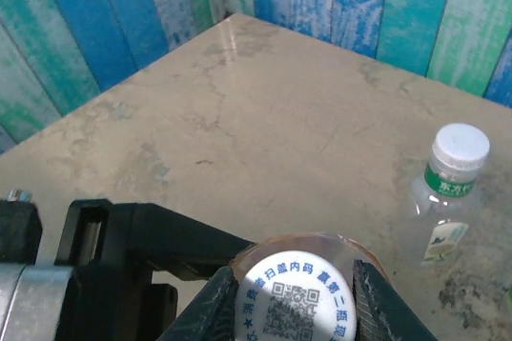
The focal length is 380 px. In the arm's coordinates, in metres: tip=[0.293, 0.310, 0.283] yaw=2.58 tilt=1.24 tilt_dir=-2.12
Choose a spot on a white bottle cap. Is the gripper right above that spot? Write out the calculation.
White bottle cap: pixel (296, 317)
Spot straight below the gripper: (296, 285)
Offset right in the picture ≈ 0.001 m
Offset up in the picture ≈ -0.011 m
Picture right, in the arm's axes = (cos(yaw), sin(yaw)) = (cos(2.58), sin(2.58)) = (-0.846, 0.533)
Picture up, in the arm's axes = (-sin(yaw), cos(yaw)) = (-0.533, -0.846)
Move = offset right × picture right + offset up × picture up = 0.001 × (-0.846, 0.533) + (-0.011) × (-0.533, -0.846) = (0.005, 0.010) m
New position = tip + move = (0.293, 0.310) + (0.005, 0.010) = (0.298, 0.320) m
Distance to move = √(0.005² + 0.010²) = 0.011 m
Lined up (within 0.02 m)? 0.011 < 0.02, so yes
